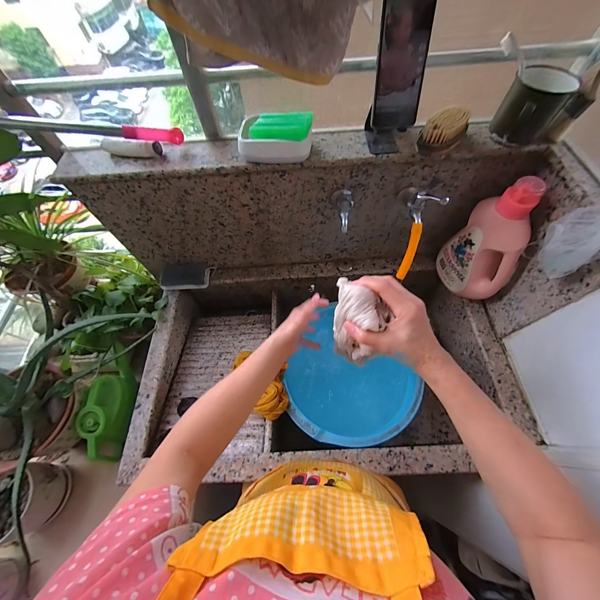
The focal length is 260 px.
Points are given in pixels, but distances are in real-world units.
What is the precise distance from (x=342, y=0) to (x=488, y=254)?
529mm

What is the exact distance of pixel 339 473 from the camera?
38.1 cm

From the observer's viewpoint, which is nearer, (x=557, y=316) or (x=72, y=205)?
(x=557, y=316)

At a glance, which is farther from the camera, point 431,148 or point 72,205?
point 72,205

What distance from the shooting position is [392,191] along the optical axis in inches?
22.36

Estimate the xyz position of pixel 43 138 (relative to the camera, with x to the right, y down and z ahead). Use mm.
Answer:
(-508, -320, 506)

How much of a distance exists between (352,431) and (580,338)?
0.48m

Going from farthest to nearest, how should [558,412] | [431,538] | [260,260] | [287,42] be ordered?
1. [431,538]
2. [260,260]
3. [558,412]
4. [287,42]

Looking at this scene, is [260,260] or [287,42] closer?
[287,42]

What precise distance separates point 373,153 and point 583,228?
1.157ft

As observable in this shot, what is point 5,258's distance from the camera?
2.151ft

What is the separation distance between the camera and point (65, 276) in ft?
2.46

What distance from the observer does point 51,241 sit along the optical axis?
0.72 m

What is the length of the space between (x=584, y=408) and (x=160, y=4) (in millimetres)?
909

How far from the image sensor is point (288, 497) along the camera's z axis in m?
0.24

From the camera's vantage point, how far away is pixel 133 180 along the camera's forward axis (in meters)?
0.51

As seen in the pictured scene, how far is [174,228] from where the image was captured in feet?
2.06

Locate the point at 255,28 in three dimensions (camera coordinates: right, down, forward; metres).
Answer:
(-0.059, -0.360, 0.339)

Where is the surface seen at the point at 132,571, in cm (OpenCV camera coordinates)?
(-12.1, 19.6, 18.5)

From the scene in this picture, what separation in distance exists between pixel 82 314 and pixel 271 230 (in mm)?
610

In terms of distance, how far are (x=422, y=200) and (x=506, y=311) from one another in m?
0.36

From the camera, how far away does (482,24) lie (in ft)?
1.96

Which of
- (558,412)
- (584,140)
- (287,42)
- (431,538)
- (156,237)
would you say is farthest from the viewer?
(431,538)
